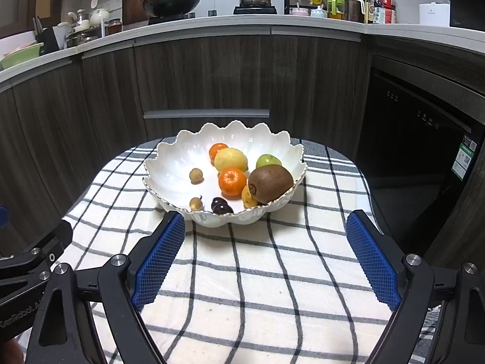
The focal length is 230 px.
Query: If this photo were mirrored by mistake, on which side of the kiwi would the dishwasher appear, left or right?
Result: left
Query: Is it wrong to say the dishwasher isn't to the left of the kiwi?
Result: no
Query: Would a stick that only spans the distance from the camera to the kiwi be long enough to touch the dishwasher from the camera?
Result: no
